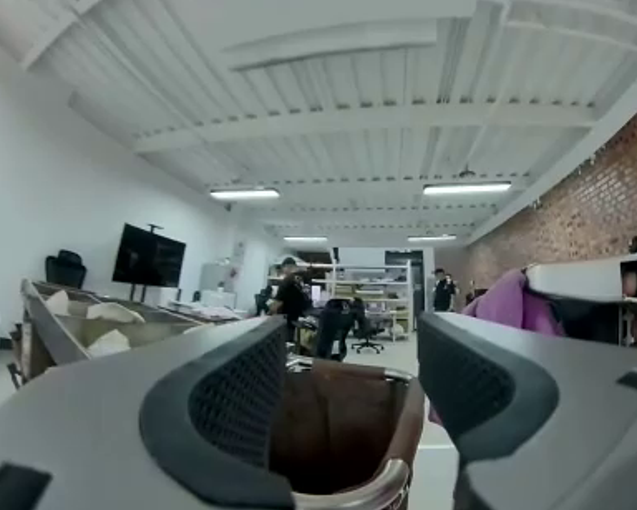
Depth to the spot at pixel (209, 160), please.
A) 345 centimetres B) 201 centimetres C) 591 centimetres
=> A) 345 centimetres
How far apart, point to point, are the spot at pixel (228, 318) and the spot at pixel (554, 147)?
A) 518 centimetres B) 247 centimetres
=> A) 518 centimetres
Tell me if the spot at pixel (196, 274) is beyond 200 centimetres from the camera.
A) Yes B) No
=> A) Yes
